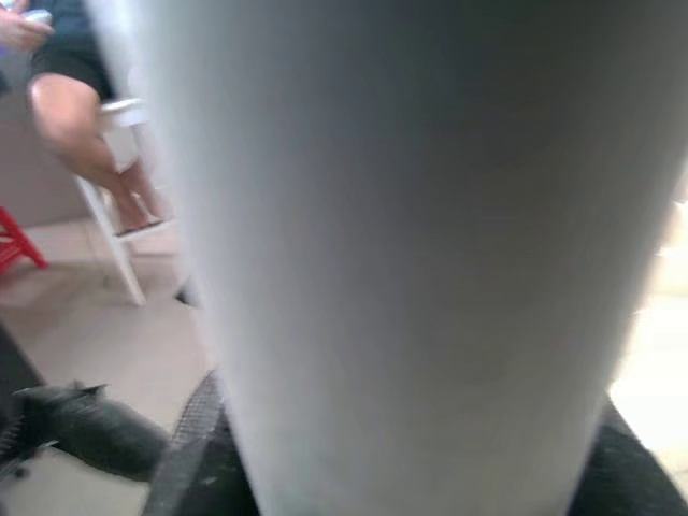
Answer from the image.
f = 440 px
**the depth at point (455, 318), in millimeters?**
50 millimetres.

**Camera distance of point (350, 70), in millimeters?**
42 millimetres.

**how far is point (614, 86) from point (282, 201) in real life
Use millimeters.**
35 millimetres.

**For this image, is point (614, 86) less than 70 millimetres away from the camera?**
Yep.

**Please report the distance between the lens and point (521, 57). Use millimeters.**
40 millimetres.

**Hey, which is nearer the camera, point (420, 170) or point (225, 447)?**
Point (420, 170).

